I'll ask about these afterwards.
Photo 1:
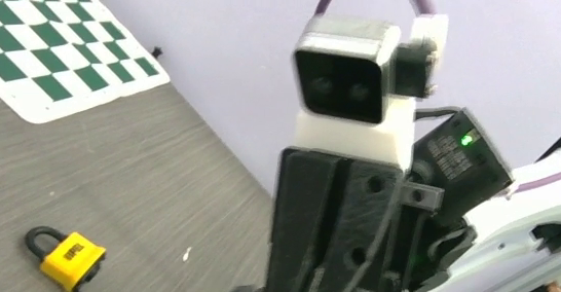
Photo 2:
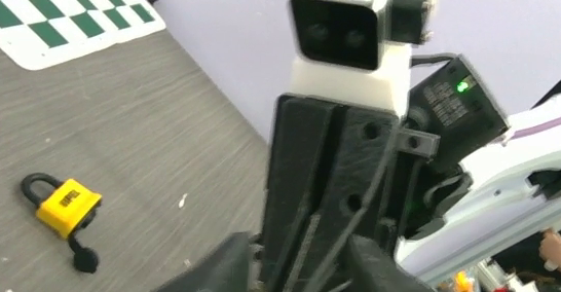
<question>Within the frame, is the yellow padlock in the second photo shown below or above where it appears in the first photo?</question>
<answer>above</answer>
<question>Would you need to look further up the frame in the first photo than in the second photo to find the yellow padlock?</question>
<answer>no</answer>
